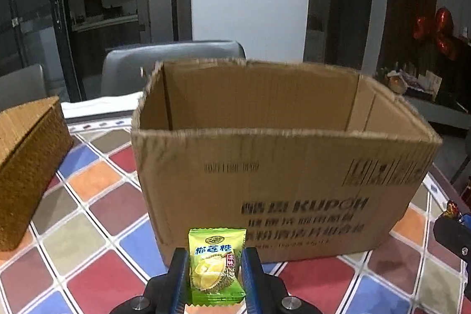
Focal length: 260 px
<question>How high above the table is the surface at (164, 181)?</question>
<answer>11.6 centimetres</answer>
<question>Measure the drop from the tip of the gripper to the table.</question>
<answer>10.3 centimetres</answer>
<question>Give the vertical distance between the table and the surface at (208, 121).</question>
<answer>8.1 centimetres</answer>
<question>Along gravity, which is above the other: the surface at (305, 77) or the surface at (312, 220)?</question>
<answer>the surface at (305, 77)</answer>
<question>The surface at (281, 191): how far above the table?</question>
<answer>10.4 centimetres</answer>
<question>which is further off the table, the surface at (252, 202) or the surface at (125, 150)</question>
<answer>the surface at (252, 202)</answer>
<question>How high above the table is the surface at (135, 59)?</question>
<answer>7.7 centimetres</answer>
